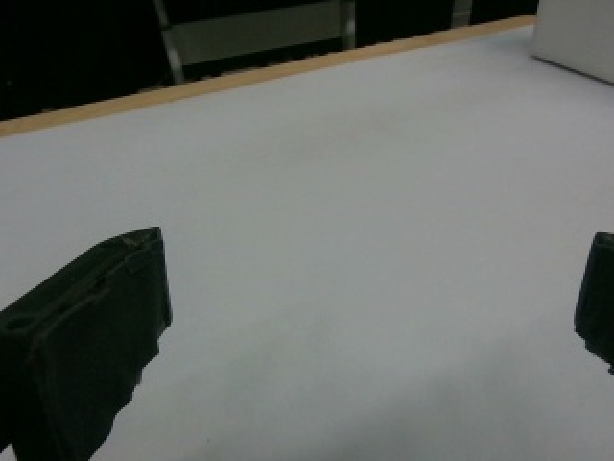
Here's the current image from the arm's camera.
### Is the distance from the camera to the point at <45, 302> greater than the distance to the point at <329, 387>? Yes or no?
No

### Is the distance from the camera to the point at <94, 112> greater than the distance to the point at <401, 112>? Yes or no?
Yes

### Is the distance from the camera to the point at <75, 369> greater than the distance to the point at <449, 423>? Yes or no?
No

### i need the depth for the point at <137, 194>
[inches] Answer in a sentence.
It's roughly 11.2 inches from the lens.

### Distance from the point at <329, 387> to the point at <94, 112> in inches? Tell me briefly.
Around 15.3 inches, point to point.

